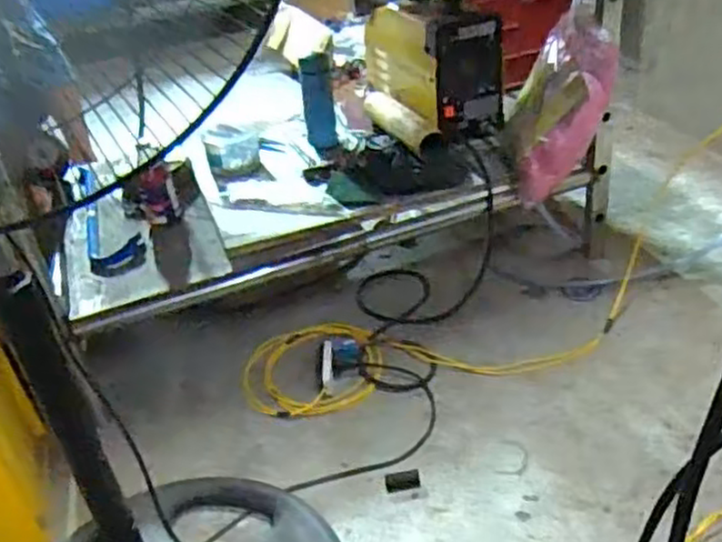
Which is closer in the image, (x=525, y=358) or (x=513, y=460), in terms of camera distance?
(x=513, y=460)

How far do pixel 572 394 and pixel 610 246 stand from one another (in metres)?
0.458

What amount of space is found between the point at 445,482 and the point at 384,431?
0.492ft

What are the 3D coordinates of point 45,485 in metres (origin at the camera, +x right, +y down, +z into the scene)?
(-0.500, 0.339, 1.148)

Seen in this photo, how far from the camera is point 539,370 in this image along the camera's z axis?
1269 mm

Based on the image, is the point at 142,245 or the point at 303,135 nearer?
the point at 142,245

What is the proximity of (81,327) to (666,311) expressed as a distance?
1.002m

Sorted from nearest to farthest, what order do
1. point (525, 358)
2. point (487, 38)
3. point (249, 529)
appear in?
point (249, 529), point (525, 358), point (487, 38)

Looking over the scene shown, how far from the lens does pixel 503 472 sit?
1.110m

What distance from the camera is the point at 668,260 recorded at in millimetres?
1457

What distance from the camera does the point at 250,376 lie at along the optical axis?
1390mm

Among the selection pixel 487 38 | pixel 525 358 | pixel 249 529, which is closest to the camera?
pixel 249 529

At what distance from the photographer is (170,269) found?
1.299 m

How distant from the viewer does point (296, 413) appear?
4.269ft

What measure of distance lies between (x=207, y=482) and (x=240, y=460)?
9.1cm

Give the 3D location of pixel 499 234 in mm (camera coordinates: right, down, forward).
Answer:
(329, -87, 1724)

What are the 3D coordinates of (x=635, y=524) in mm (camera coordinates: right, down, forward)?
(387, 357, 1025)

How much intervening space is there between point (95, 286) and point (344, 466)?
538mm

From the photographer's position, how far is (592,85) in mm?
1257

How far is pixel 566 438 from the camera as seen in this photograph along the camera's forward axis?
1.137 m

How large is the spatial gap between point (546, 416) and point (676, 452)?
0.650 ft

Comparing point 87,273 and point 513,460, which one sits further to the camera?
point 87,273

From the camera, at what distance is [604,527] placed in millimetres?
1006
